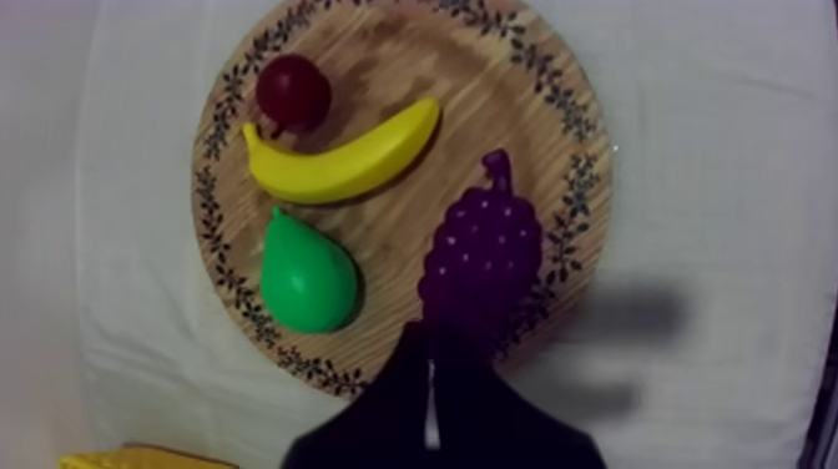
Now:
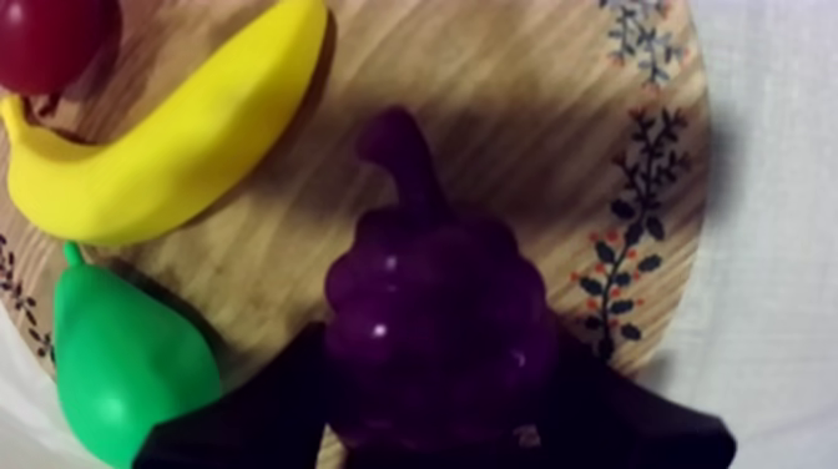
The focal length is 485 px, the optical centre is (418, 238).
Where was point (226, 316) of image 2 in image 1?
[366, 255]
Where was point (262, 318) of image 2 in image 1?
[386, 257]
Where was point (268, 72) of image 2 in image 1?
[415, 127]
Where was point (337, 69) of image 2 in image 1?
[442, 133]
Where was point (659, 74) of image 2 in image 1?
[583, 137]
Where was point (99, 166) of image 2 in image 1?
[326, 157]
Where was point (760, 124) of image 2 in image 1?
[647, 162]
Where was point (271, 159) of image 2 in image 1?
[406, 172]
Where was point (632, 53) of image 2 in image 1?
[570, 128]
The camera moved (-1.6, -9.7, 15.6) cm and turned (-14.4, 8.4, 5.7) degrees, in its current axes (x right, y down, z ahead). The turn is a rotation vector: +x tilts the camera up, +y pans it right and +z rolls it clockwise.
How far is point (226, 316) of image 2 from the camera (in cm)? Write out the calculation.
Match in image 1: (366, 255)
Lens distortion: too large to triangulate
Depth ~ 17.5 cm
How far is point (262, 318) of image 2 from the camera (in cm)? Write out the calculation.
Match in image 1: (386, 257)
Lens distortion: small
With the camera's turn undone = (386, 257) rotated by (14.4, -8.4, -5.7) degrees = (308, 140)
Shift in y = 140 - 318 = -178 px
Pixels from centre = 140 - 238 = -98 px
Depth = (focal length * move down - pixels from centre * move ahead) / shift = (485 * (-9.7) - (-98) * 15.6) / (-178) = (-4704.5 - (-1528.8)) / (-178) = -3175.7 / (-178) = 17.8 cm
